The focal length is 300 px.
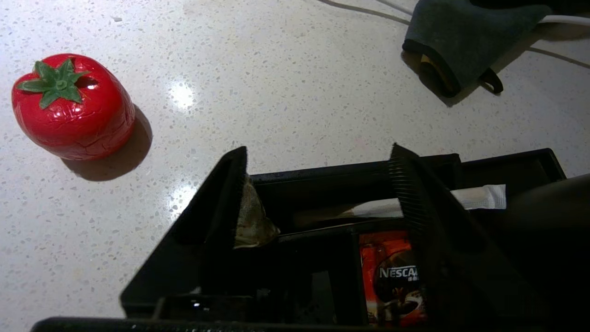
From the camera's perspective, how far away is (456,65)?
0.308 meters

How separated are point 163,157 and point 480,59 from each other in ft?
1.118

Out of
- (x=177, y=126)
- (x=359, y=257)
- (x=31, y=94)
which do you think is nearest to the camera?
(x=359, y=257)

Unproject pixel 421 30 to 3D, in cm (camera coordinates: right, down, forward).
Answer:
(13.7, -14.9, 32.1)

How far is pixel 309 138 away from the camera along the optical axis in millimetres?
291

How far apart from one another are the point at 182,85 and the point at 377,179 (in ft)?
0.699

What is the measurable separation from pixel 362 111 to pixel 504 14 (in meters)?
0.211

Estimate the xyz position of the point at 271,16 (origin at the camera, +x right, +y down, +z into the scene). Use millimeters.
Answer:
(-28, -173, 338)

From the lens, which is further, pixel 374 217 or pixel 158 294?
pixel 374 217

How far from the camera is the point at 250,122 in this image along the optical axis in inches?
11.37

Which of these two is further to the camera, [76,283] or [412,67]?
[412,67]

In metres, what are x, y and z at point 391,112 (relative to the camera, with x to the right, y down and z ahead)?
(0.102, -0.058, 0.317)

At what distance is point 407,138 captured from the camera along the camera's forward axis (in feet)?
1.012

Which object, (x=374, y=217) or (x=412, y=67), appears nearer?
(x=374, y=217)

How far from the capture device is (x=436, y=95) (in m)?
0.333

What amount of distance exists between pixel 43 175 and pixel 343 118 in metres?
0.274

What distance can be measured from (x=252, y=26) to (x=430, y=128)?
0.736 ft

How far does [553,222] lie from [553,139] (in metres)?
0.220

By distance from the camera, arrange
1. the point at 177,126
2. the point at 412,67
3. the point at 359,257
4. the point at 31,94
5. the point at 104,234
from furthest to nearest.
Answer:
the point at 412,67
the point at 177,126
the point at 104,234
the point at 31,94
the point at 359,257

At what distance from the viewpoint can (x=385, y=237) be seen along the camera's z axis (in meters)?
0.204

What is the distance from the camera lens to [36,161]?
0.823 ft

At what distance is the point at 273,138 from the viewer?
0.938ft

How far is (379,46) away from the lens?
0.343 m
